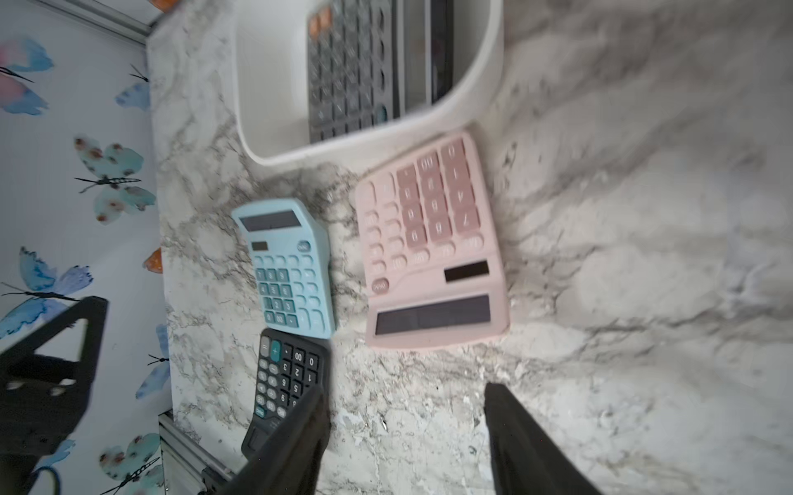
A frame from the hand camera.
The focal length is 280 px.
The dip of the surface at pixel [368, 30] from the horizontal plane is 6°.
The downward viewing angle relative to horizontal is 58°.
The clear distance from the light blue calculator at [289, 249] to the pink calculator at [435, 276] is 4.8 cm.
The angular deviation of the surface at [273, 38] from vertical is 5°.
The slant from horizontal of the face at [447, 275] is 8°.
